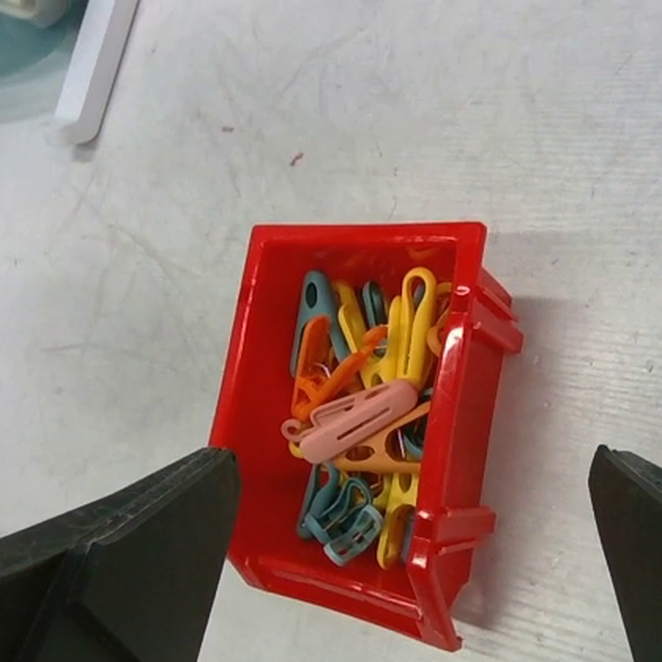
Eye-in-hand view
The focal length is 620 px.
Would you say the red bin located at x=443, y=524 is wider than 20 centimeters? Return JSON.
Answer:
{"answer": false}
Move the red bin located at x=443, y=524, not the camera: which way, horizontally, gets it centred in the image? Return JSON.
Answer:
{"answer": "left"}
